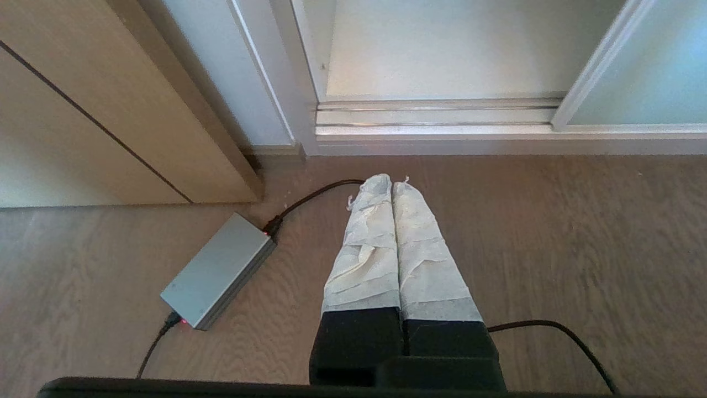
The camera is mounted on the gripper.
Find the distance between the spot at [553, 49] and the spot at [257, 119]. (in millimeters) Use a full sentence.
The estimated distance from the spot at [257, 119] to the spot at [553, 49] is 681 millimetres.

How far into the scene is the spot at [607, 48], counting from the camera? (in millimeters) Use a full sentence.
The depth of the spot at [607, 48] is 554 millimetres.

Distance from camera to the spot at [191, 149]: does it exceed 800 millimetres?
No

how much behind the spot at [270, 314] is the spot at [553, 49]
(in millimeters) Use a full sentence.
The range offset of the spot at [553, 49] beyond the spot at [270, 314] is 133 millimetres.

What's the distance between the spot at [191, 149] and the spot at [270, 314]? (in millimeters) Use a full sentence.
The spot at [270, 314] lies at a distance from the spot at [191, 149] of about 333 millimetres.

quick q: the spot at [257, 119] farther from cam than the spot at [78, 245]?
No

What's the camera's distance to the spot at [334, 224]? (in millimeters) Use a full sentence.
Relative to the camera, the spot at [334, 224] sits at a depth of 758 millimetres.

